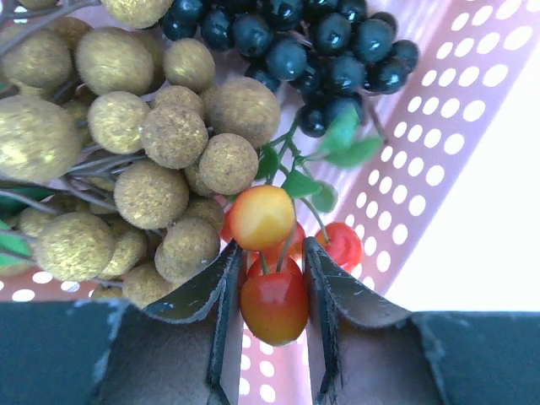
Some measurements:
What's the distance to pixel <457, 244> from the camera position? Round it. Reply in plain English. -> From the lens, pixel <457, 244> is about 23 cm away.
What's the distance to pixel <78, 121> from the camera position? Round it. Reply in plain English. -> From the lens, pixel <78, 121> is about 12 cm away.
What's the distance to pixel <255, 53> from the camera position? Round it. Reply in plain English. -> From the lens, pixel <255, 53> is about 15 cm away.
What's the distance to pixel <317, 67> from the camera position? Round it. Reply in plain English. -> From the lens, pixel <317, 67> is about 15 cm away.
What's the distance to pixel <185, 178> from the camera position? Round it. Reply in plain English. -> From the lens, pixel <185, 178> is about 13 cm away.
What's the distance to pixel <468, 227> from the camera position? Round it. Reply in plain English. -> From the lens, pixel <468, 227> is about 23 cm away.
